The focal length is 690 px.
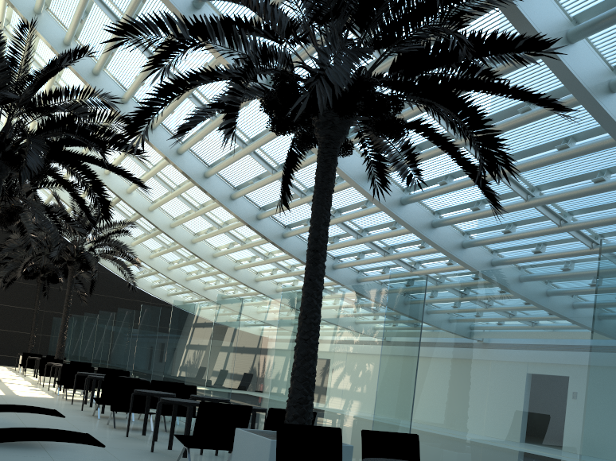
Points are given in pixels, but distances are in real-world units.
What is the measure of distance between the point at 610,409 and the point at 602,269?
1080 millimetres

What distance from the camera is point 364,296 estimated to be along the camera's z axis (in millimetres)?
9154

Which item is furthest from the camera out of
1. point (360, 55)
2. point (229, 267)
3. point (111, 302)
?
point (111, 302)

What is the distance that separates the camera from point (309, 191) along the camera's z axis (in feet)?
59.1

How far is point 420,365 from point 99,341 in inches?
673

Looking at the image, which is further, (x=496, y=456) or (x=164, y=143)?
(x=164, y=143)

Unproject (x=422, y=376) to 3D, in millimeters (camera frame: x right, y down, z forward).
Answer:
(1293, 1644, 7694)

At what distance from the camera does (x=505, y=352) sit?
261 inches

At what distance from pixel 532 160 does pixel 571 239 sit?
11.0 feet

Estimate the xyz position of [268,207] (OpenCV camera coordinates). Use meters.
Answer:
(-1.14, -0.65, 20.40)

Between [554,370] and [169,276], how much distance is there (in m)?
26.8

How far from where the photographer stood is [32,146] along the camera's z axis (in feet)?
35.6

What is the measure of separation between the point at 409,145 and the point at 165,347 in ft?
31.0

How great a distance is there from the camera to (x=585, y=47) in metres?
9.66

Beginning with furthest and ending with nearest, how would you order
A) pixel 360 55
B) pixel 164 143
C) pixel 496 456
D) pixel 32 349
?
pixel 32 349, pixel 164 143, pixel 360 55, pixel 496 456

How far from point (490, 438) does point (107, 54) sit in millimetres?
14293

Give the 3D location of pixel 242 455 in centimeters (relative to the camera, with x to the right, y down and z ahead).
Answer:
(-73, 248, 744)

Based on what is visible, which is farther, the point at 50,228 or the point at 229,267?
the point at 229,267

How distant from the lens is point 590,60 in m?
9.67

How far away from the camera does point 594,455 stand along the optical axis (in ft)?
16.5

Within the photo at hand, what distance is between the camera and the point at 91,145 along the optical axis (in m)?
11.6

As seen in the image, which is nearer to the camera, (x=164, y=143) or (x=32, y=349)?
(x=164, y=143)

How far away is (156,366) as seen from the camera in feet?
57.1
